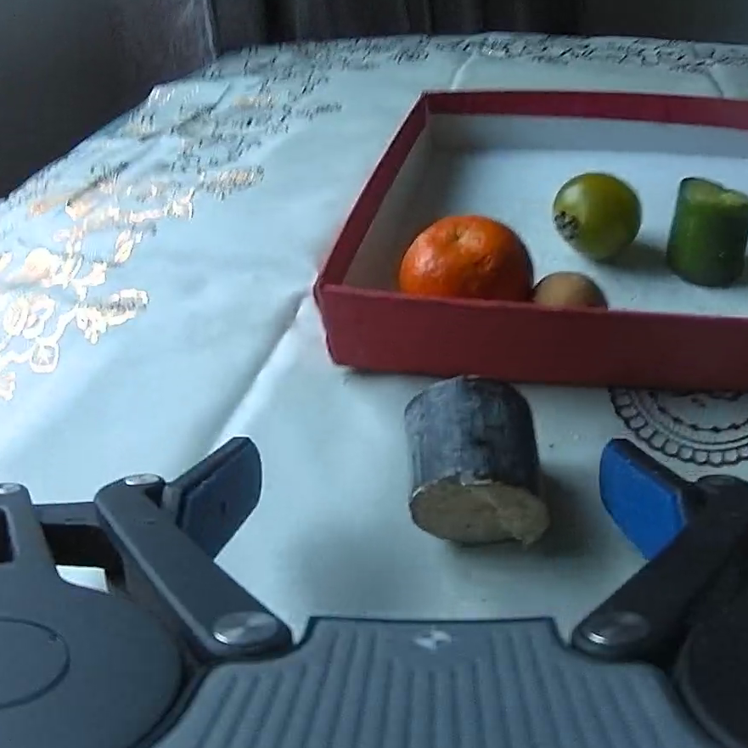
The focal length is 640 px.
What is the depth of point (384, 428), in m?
0.192
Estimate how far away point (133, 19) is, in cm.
65.4
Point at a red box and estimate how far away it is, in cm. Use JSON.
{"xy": [494, 154], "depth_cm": 33.8}
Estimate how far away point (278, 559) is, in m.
0.155
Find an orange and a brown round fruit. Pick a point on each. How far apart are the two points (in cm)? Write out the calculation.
Orange: at (461, 255), depth ≈ 20.3 cm
Brown round fruit: at (556, 285), depth ≈ 19.9 cm
Difference in the image plane ≈ 3.2 cm
Depth difference = 20.3 - 19.9 = 0.4 cm
Distance = √(difference in the image plane² + depth difference²) = √(3.2² + 0.4²) = 3.2 cm
